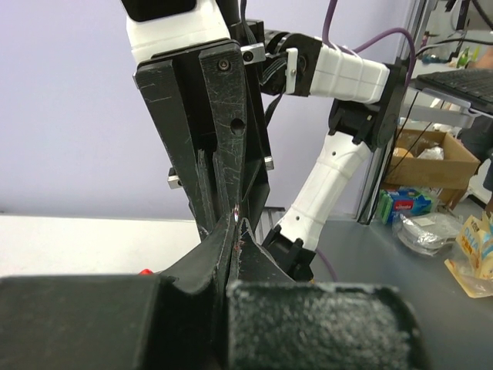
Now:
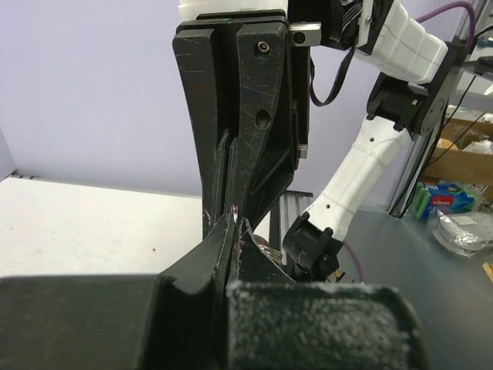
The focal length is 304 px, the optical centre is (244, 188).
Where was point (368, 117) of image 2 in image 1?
[330, 133]
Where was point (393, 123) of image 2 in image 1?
[351, 137]
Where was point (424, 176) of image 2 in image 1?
[386, 183]
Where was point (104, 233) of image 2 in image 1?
[77, 263]
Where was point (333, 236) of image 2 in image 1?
[304, 246]
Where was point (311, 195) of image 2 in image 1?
[283, 209]
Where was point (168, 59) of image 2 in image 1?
[135, 87]
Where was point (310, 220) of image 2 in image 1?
[281, 232]
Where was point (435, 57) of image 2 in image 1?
[378, 80]
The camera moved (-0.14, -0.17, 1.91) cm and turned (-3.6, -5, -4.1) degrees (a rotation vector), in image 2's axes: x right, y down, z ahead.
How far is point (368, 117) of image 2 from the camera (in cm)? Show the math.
In image 1: (330, 133)
Lens distortion: small
Without the rotation = (330, 133) rotated by (3.6, 5, 4.1) degrees = (365, 119)
Shift in x = 365 - 368 = -3 px, too small to triangulate
Estimated depth: about 45.7 cm
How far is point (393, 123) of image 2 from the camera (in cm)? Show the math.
In image 1: (351, 137)
Lens distortion: small
Without the rotation = (351, 137) rotated by (3.6, 5, 4.1) degrees = (388, 124)
Shift in x = 388 - 393 = -5 px, too small to triangulate
Estimated depth: about 43.5 cm
